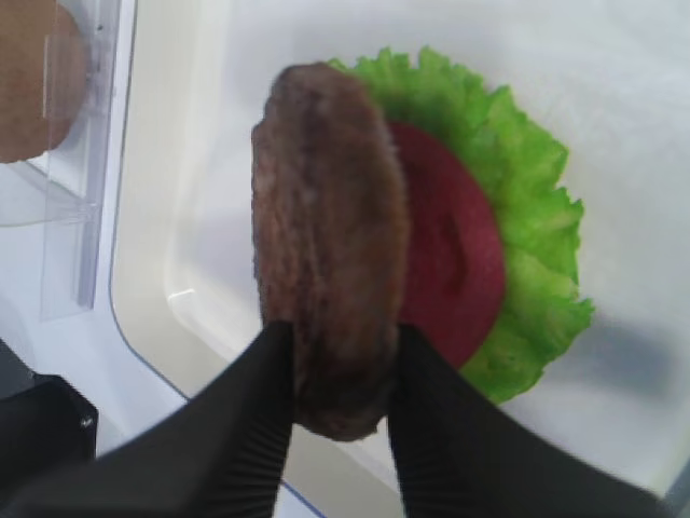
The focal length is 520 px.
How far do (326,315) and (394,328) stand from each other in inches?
0.54

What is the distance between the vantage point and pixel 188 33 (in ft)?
0.732

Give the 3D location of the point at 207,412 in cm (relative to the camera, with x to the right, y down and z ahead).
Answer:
(-2.1, 2.5, 7.8)

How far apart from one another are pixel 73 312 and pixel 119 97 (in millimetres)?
140

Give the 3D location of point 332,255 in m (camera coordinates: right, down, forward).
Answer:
(-0.003, 0.002, 0.103)

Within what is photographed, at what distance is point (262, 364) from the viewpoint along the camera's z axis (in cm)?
9.5

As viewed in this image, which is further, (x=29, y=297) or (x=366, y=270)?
(x=29, y=297)

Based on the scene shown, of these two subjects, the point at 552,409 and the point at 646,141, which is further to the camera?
the point at 552,409

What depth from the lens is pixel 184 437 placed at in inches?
2.78

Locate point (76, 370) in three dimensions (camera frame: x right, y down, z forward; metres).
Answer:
(-0.183, 0.086, 0.357)

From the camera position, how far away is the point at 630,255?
146mm

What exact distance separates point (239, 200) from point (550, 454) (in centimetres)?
18.4

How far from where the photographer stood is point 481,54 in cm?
15.8

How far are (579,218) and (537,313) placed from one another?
0.028 metres

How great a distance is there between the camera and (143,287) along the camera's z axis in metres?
0.269

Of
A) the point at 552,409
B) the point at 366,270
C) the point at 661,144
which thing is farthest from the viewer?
the point at 552,409

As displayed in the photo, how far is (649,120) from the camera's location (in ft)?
0.452

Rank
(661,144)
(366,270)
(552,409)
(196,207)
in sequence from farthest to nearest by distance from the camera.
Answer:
(196,207) > (552,409) > (661,144) > (366,270)

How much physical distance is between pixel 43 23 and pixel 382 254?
0.230 meters

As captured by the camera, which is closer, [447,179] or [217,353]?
[447,179]

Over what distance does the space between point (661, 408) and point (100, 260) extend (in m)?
0.288

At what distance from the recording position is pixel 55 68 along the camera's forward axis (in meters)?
0.253

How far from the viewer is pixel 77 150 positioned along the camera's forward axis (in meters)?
0.297
